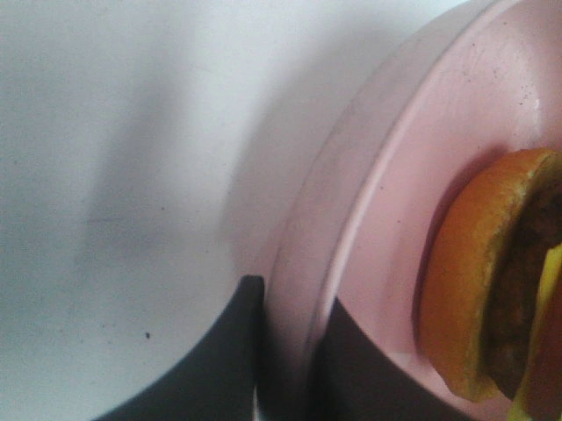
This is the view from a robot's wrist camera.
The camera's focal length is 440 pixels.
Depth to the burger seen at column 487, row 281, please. 147 mm
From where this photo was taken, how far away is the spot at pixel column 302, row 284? 87 mm
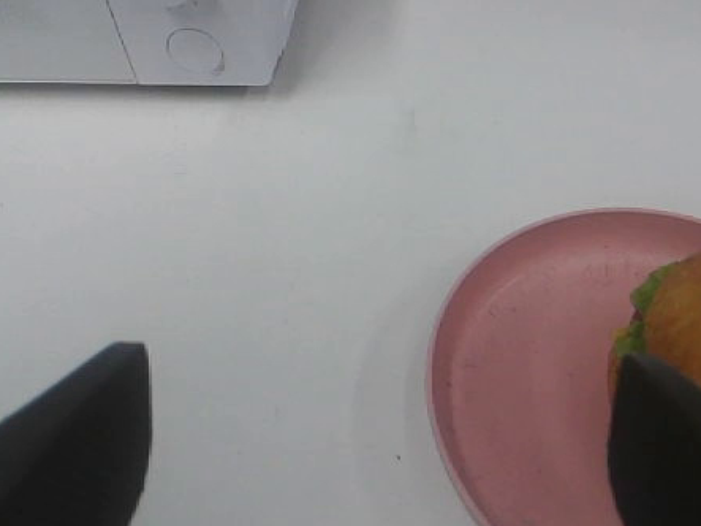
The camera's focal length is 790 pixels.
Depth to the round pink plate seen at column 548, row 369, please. 390 mm
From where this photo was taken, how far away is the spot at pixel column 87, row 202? 501 mm
